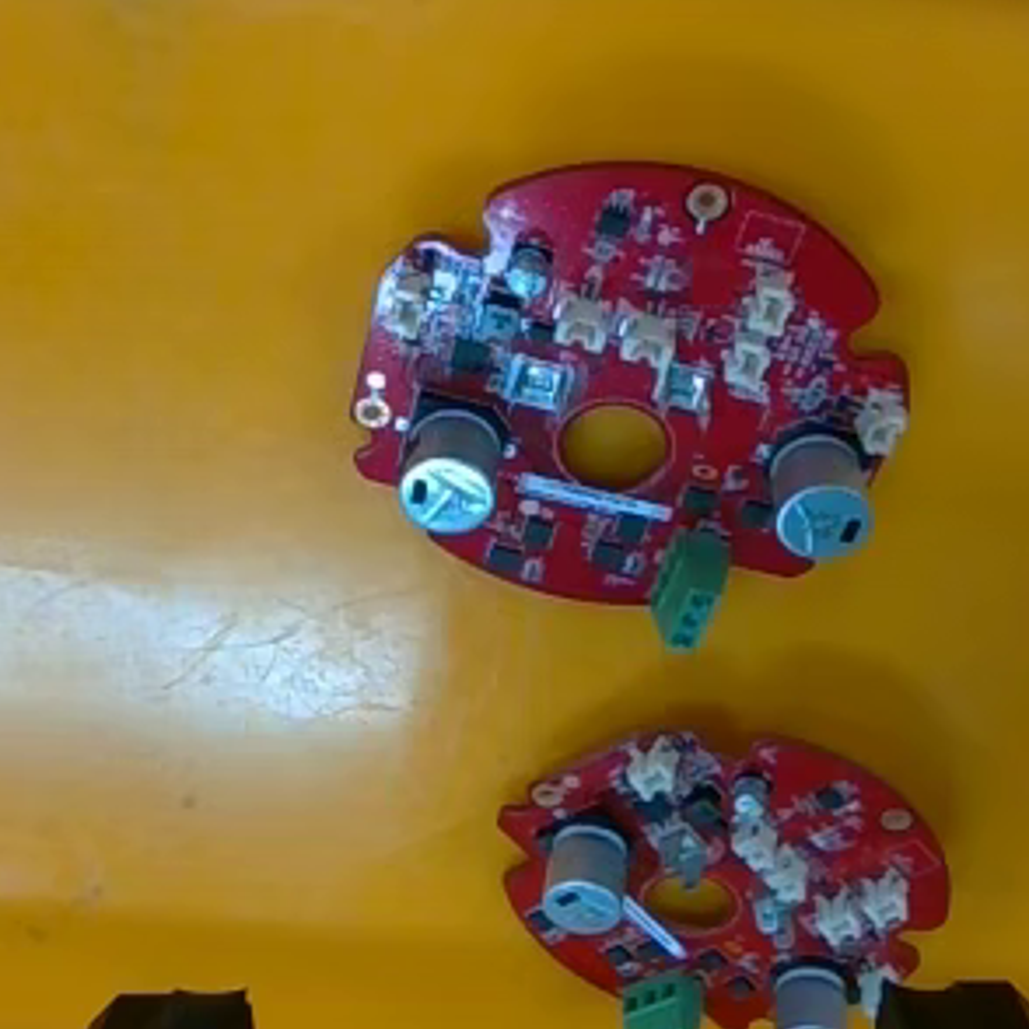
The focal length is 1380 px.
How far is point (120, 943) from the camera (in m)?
0.303
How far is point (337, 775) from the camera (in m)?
0.282
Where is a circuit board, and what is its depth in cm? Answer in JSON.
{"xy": [729, 320], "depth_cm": 22.5}
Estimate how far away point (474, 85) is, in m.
0.219
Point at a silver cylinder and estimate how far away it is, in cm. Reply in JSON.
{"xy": [817, 498], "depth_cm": 22.5}
